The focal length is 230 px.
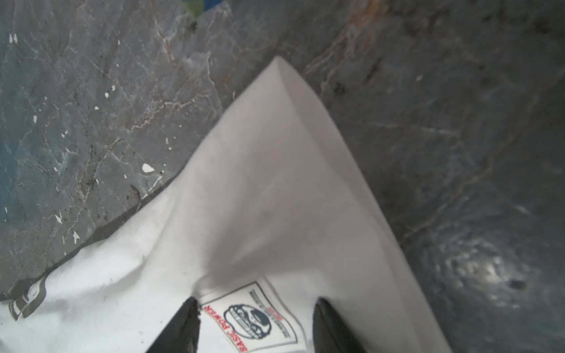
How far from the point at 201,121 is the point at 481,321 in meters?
0.122

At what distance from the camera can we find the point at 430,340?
8.4 centimetres

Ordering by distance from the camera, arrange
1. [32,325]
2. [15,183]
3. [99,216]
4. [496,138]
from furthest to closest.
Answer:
1. [32,325]
2. [15,183]
3. [99,216]
4. [496,138]

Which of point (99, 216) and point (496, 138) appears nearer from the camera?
point (496, 138)

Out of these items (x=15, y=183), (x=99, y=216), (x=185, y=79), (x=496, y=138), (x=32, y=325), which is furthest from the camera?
(x=32, y=325)

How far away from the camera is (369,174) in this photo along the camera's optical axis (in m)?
0.081

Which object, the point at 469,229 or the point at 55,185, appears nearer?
the point at 469,229

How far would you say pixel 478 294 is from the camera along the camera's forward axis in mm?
77

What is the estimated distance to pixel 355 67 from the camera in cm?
7.7

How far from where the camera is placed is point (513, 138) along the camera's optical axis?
0.222 ft

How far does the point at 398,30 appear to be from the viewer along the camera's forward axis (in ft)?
0.233

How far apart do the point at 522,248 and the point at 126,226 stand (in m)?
0.176

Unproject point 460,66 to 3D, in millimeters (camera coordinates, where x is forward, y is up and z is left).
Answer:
(68, 28, -48)

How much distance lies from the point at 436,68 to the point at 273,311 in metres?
0.102

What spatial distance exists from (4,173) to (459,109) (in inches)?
13.38

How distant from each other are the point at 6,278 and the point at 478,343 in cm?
44.5

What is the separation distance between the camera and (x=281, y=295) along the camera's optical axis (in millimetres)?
97

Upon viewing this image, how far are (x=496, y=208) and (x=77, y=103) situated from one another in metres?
0.205

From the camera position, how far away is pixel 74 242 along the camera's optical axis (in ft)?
0.539

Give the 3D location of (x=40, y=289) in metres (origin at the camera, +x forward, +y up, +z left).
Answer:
(0.192, -0.101, 0.231)

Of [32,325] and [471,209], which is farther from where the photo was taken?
[32,325]

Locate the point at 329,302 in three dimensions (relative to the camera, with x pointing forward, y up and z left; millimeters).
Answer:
(90, -46, -17)

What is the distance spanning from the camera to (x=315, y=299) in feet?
0.306
